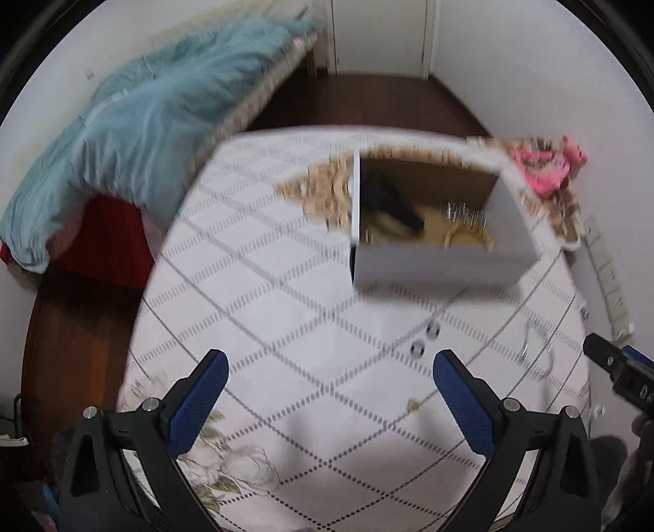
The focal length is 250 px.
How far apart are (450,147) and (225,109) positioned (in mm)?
469

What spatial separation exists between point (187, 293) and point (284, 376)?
0.14 meters

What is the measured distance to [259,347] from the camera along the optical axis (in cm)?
21.9

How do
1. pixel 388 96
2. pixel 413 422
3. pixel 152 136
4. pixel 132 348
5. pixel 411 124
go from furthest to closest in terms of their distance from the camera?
pixel 388 96 → pixel 411 124 → pixel 152 136 → pixel 132 348 → pixel 413 422

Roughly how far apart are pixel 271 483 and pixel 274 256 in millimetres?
226

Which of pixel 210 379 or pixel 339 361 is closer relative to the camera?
pixel 210 379

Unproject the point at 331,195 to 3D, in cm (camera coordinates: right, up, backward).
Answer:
(0.3, 10.3, -30.4)

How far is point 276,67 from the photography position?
0.68 m

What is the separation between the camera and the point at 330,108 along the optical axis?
4.307 ft

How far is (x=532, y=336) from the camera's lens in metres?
0.20

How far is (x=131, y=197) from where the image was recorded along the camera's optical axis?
27.0 centimetres

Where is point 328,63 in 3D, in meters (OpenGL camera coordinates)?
(-0.006, 1.916, -1.636)

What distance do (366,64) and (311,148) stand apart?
7.091 ft

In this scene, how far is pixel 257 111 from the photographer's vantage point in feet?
1.85

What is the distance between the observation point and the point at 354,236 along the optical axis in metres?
0.19

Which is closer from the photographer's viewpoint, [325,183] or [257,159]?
[325,183]

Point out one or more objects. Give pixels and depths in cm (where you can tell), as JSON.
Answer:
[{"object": "patterned table", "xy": [262, 311], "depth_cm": 23.6}, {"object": "black band", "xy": [393, 201]}, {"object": "open white cardboard box", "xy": [442, 270], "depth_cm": 20.6}, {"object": "beaded bracelet", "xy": [462, 235]}, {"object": "teal duvet", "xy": [135, 135], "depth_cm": 24.4}]

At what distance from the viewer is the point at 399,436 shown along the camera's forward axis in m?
0.17
